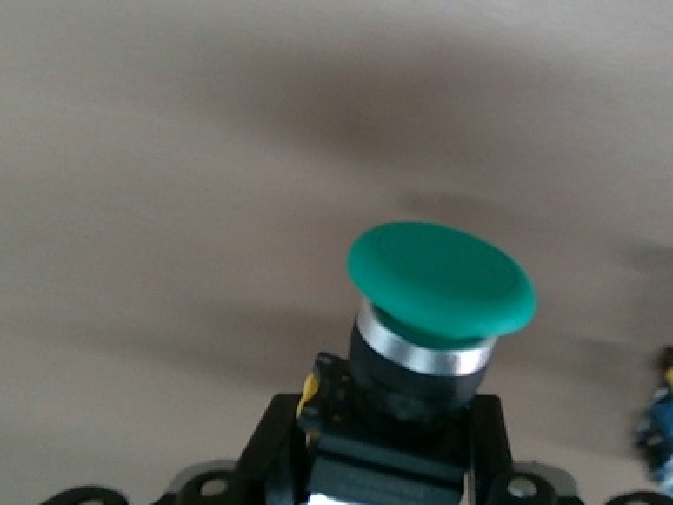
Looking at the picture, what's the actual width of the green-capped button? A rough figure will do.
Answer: approx. 38mm
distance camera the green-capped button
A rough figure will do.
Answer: approx. 133mm
